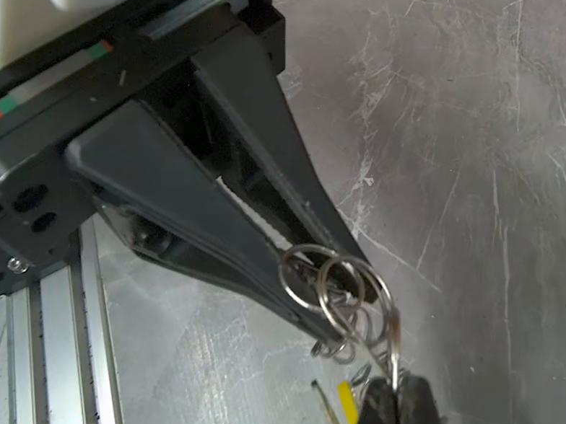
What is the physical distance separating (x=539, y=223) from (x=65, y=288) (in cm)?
33.6

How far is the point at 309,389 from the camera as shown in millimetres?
318

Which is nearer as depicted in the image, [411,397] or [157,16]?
[411,397]

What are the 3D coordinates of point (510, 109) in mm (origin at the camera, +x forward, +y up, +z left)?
(340, 72, -173)

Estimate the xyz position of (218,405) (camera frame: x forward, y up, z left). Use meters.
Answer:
(0.334, -0.106, 0.033)

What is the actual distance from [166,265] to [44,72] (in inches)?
2.56

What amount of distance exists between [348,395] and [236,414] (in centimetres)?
6.8

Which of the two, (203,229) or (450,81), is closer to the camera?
(203,229)

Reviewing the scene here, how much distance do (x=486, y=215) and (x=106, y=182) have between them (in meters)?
0.261

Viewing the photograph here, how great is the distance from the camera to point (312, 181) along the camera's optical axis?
13.7cm

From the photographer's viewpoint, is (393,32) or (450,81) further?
(393,32)

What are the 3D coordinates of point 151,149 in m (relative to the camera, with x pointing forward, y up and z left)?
(0.131, 0.016, 0.031)

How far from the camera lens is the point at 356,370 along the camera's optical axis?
313 mm

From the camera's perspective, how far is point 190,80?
5.56 inches

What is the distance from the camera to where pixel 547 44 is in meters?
0.349

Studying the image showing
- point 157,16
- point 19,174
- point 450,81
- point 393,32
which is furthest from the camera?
point 393,32

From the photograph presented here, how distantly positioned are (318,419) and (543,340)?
14.0cm

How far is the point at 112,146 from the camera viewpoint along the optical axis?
0.424 ft

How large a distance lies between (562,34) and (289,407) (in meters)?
0.329

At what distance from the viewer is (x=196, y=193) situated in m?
0.132

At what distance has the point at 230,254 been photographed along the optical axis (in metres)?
0.133

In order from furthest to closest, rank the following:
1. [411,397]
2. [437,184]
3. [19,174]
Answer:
[437,184]
[19,174]
[411,397]

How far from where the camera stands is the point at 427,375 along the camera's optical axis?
0.297 metres
